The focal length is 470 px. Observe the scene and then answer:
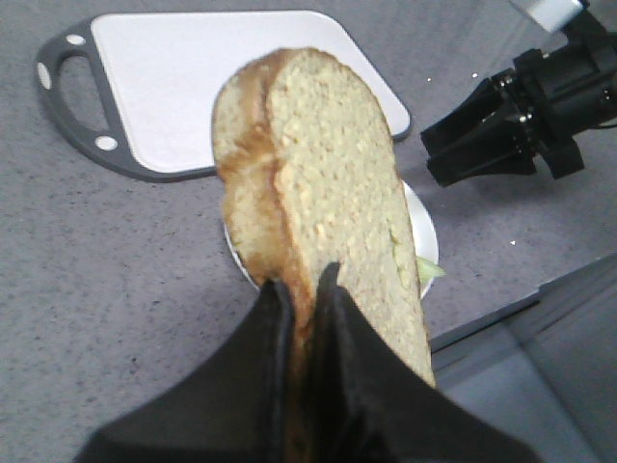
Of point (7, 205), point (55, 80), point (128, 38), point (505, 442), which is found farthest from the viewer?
point (128, 38)

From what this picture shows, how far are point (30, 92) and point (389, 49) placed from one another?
421 mm

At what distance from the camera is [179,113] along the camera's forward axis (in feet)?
1.462

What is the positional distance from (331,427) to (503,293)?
37.7 centimetres

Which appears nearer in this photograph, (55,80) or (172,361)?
(172,361)

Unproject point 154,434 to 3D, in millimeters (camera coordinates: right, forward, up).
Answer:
(-19, 57, -27)

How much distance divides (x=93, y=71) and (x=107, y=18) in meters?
0.089

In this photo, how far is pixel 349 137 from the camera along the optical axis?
15.7cm

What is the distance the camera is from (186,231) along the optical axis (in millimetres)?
376

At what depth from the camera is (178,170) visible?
40.4 centimetres

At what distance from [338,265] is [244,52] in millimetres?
448

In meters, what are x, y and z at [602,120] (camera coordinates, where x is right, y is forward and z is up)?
(0.201, 0.327, 0.062)

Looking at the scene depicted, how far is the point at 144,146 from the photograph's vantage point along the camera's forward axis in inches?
16.15

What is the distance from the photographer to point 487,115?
0.381 meters

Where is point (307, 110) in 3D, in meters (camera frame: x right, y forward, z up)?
(-0.001, 0.138, 0.029)

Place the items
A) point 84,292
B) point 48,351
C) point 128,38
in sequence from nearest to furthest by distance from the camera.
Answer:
point 48,351, point 84,292, point 128,38

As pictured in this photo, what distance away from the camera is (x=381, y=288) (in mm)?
156

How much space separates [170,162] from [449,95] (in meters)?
0.364

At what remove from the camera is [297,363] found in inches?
4.27

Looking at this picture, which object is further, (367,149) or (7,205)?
(7,205)

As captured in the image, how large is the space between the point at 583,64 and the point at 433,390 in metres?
0.321

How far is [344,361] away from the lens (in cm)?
8.4

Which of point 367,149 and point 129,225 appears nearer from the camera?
point 367,149
